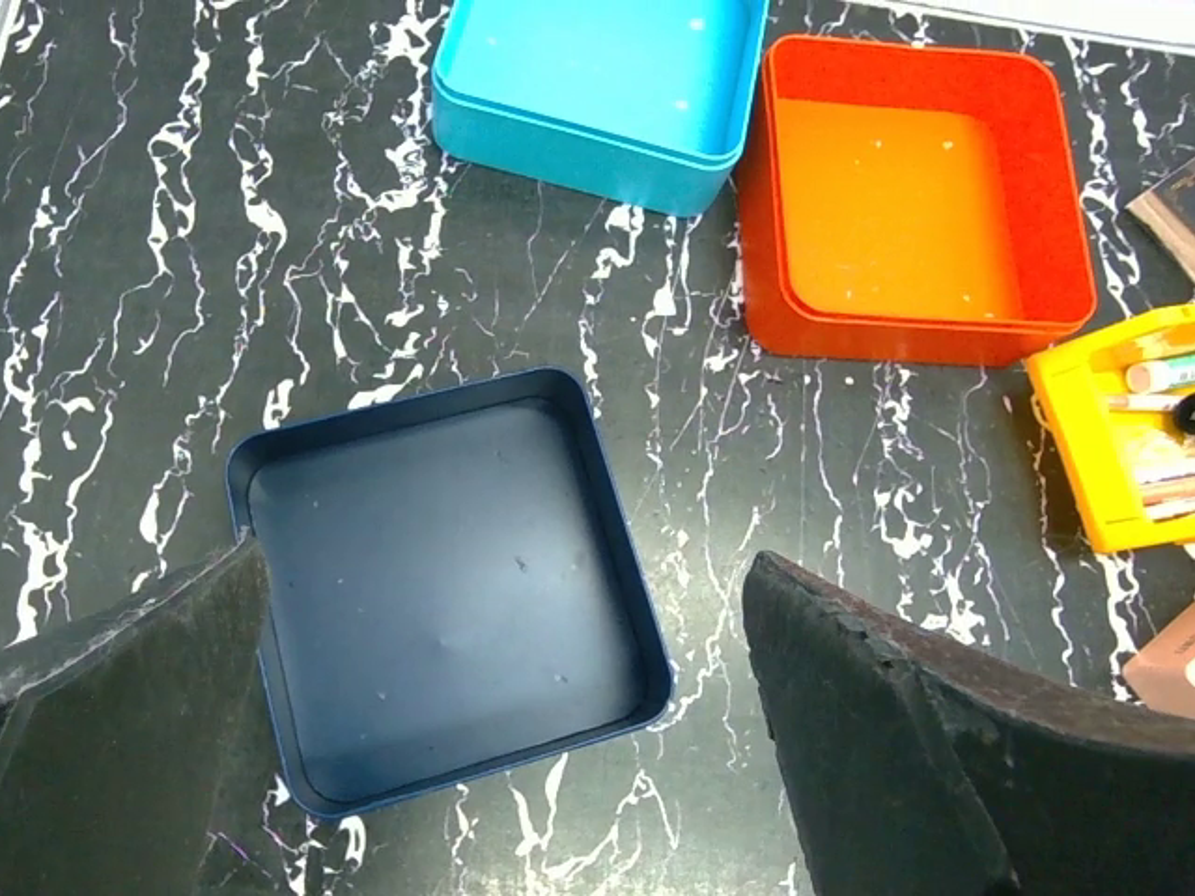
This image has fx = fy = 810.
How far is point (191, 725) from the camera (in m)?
0.11
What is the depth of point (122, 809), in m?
0.09
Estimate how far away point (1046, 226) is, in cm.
49.0
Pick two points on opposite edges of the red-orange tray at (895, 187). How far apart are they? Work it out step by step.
Physical size ≈ 19.7 cm
Opposite edges: (739, 192), (1080, 210)
Apparent size = √((1080 - 739)² + (210 - 192)²) = 341 px
